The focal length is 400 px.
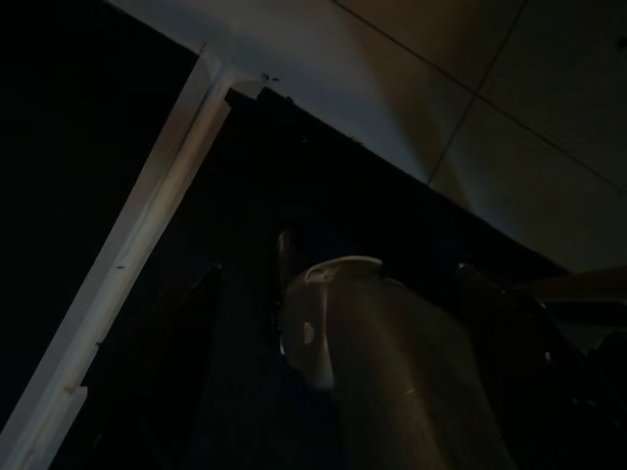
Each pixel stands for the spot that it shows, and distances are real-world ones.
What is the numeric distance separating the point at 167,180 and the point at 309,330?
366 millimetres

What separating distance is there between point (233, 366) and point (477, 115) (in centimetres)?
54.0

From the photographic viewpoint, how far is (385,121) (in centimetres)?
60.4

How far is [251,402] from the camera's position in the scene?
0.580m

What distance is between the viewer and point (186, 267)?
0.554 m

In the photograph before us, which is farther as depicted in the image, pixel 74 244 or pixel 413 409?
pixel 74 244

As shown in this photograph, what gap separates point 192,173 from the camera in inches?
21.51

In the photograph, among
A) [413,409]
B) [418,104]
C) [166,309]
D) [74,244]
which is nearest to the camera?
[166,309]

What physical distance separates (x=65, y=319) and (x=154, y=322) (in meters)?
0.536

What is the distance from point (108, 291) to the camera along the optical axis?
52.9 centimetres

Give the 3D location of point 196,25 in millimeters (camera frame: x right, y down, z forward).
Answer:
(-161, -276, 529)

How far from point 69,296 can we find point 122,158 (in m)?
0.192

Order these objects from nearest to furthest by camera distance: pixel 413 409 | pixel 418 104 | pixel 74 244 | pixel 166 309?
1. pixel 166 309
2. pixel 413 409
3. pixel 74 244
4. pixel 418 104

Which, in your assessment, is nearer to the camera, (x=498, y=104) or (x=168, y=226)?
(x=168, y=226)

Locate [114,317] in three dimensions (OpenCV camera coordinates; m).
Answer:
(-0.272, 0.112, 0.533)

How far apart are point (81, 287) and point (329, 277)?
0.401 m

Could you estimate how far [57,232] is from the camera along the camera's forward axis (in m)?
0.510

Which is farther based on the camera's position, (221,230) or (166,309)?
(221,230)

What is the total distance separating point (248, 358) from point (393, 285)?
1.335 ft

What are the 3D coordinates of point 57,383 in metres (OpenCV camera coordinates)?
(-0.339, 0.194, 0.518)

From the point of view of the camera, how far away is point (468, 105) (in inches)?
25.06

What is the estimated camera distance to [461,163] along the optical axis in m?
0.641

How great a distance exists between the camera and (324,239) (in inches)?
23.90
